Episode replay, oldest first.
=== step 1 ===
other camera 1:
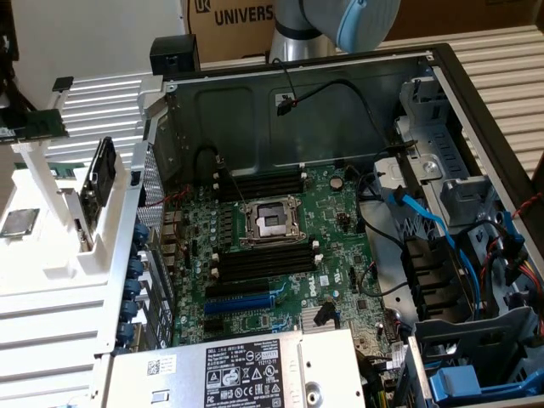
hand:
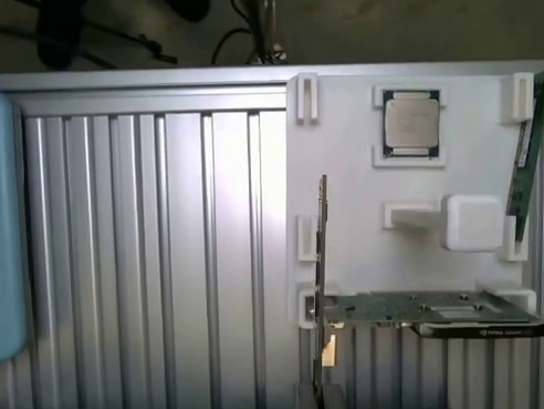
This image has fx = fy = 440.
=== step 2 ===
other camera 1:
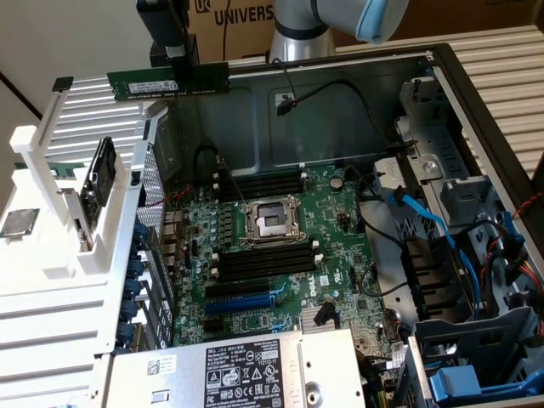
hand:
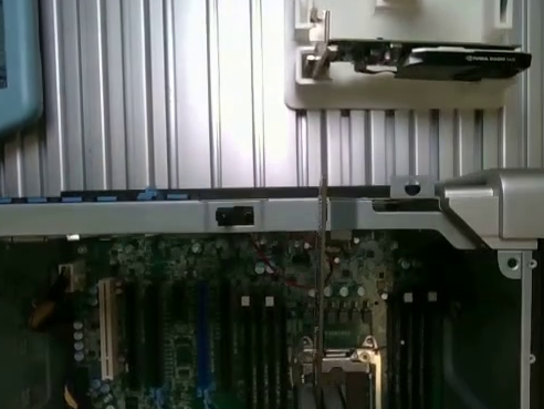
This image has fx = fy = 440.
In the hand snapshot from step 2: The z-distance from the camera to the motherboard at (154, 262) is 385 mm.
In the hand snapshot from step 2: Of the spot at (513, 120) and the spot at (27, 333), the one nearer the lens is the spot at (27, 333).
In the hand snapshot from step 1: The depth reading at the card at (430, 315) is 289 mm.
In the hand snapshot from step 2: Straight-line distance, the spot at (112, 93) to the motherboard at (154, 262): 157 mm.
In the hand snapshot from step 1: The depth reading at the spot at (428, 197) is 350 mm.
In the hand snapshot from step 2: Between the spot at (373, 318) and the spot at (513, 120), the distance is 219 mm.
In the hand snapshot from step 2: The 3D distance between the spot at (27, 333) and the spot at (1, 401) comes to 51 mm.
